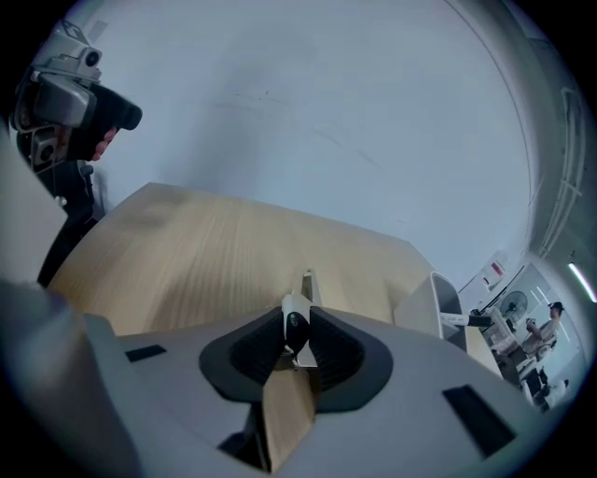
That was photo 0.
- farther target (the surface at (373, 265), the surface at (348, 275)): surface at (373, 265)
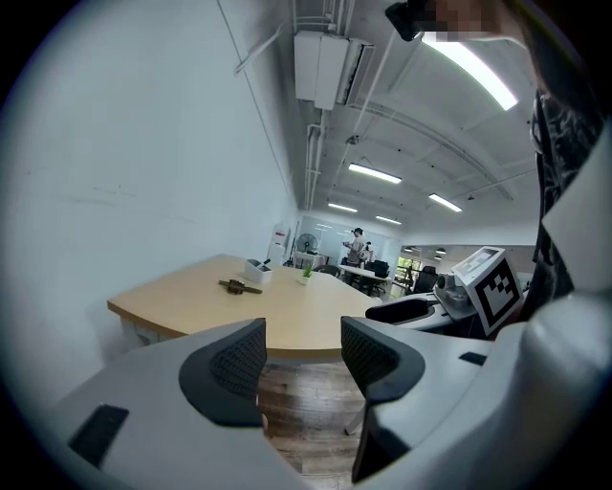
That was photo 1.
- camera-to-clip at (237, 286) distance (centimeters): 48.9
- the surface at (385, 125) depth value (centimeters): 223.4
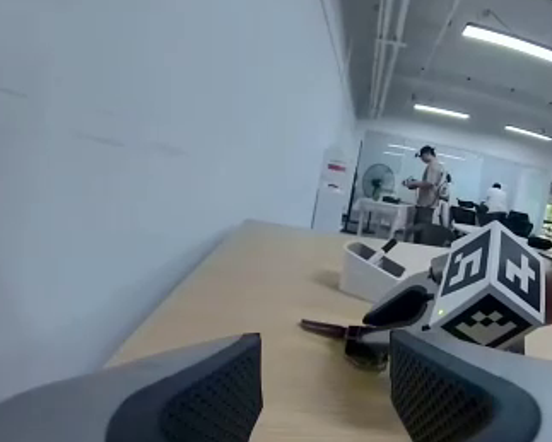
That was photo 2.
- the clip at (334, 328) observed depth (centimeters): 34.5
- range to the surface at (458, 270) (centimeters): 18.4
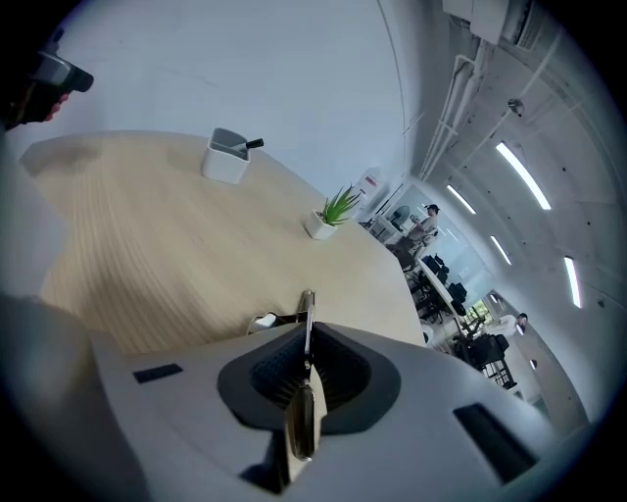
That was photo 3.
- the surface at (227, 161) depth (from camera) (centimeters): 24.9
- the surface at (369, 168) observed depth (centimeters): 213.4
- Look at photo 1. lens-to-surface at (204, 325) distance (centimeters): 26.0
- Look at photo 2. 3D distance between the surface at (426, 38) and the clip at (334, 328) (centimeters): 485.2
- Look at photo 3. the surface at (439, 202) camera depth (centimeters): 357.5
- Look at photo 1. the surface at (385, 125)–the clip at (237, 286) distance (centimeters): 370.3
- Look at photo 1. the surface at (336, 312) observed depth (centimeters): 51.8
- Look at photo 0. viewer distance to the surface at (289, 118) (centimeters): 39.2
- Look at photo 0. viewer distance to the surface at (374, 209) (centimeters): 58.0
